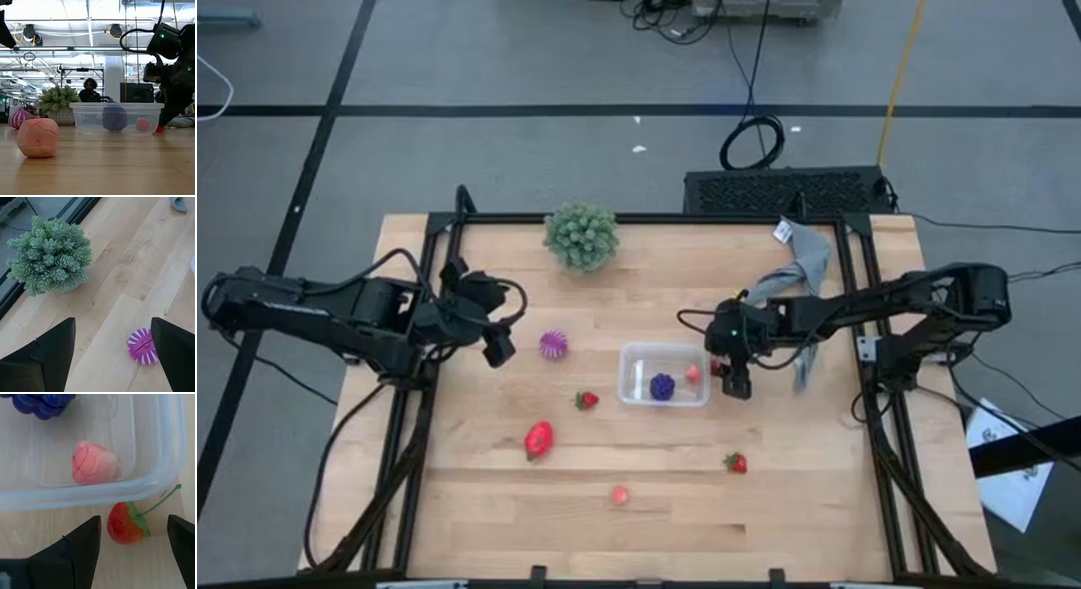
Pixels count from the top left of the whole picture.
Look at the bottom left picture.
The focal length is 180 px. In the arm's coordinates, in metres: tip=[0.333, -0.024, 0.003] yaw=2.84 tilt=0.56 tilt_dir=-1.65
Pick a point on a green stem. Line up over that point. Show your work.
Green stem: at (162, 500)
Spot straight below the gripper: (134, 522)
Gap right in the picture ≈ 0.018 m
Gap up in the picture ≈ 0.015 m
Picture right, in the arm's axes = (cos(yaw), sin(yaw)) = (cos(2.84), sin(2.84)) = (-0.955, 0.297)
Picture up, in the arm's axes = (-sin(yaw), cos(yaw)) = (-0.297, -0.955)
Move = gap right · picture right + gap up · picture up = 0.018 · (-0.955, 0.297) + 0.015 · (-0.297, -0.955) = (-0.022, -0.009) m
Target = tip + move = (0.333, -0.024) + (-0.022, -0.009) = (0.311, -0.033) m
Distance to move = √((-0.022)² + (-0.009)²) = 0.024 m
Lined up before the move (within 0.02 m)? 0.024 ≥ 0.02, so no
